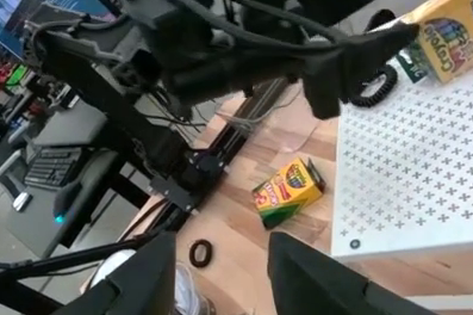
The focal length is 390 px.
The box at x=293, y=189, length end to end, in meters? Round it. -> 0.11 m
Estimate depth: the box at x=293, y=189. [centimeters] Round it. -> 59 cm
